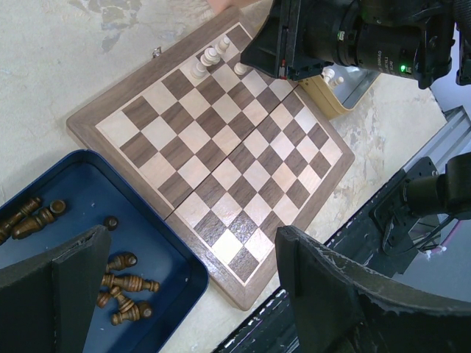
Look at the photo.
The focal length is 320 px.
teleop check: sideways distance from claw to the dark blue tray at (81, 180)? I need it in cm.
Around 13.0 centimetres to the left.
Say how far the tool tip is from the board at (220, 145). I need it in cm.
My estimate: 24.6 centimetres.
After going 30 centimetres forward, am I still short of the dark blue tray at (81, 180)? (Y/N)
N
